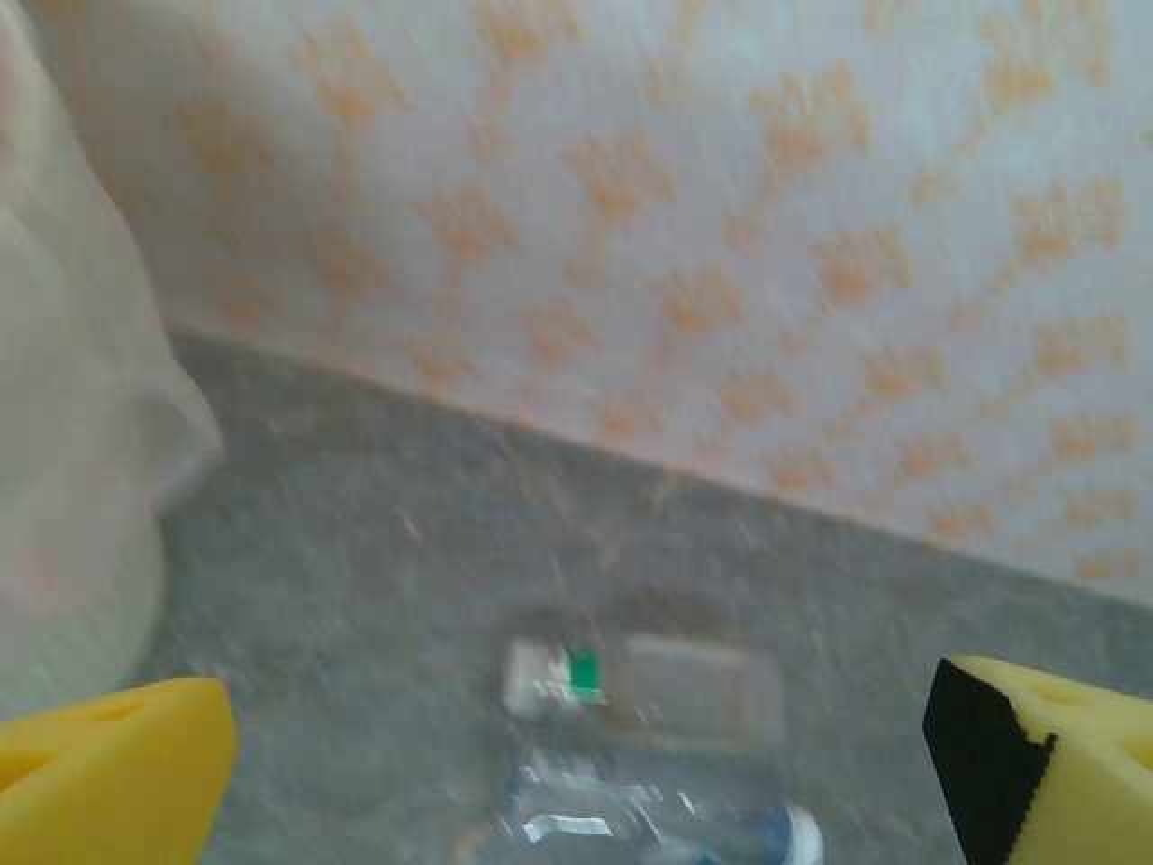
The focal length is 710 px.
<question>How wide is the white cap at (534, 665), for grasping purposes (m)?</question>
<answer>0.037 m</answer>
